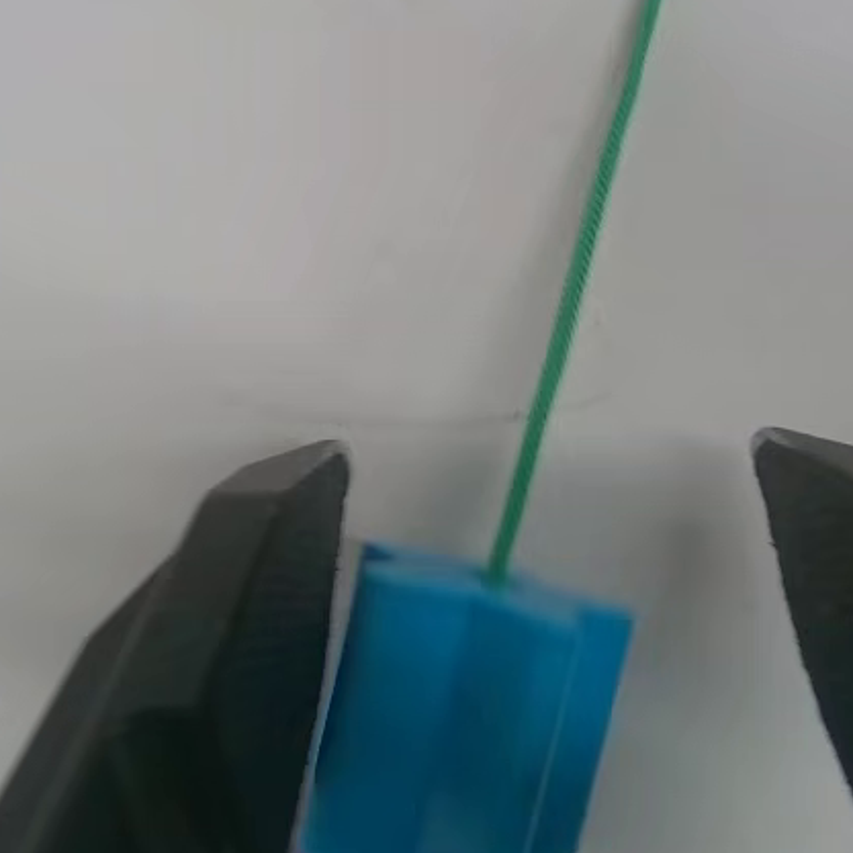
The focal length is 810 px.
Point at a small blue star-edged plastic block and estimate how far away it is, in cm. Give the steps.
Location: (461, 749)
Edge pixels: (332, 698), (599, 761)
Size in pixels = √((599 − 332)² + (761 − 698)²) = 274 px
Physical size ≈ 2.9 cm
Depth = focal length × physical size / size in pixels = 810 × 2.9 / 274 = 8.6 cm
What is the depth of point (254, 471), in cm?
8.6
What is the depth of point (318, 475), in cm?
8.6
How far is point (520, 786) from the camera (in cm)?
7.9
